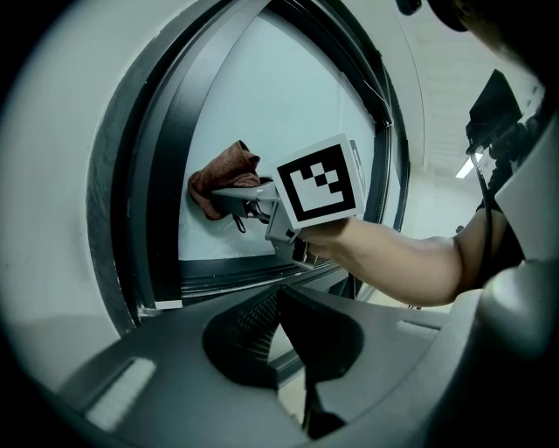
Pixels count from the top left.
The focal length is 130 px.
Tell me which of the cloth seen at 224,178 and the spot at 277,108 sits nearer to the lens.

cloth seen at 224,178

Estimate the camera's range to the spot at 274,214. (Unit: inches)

5.2

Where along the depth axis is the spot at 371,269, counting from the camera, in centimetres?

13.5

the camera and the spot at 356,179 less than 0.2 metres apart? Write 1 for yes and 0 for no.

1

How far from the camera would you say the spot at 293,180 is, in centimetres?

10.4

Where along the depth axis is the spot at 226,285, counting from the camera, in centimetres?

18.2

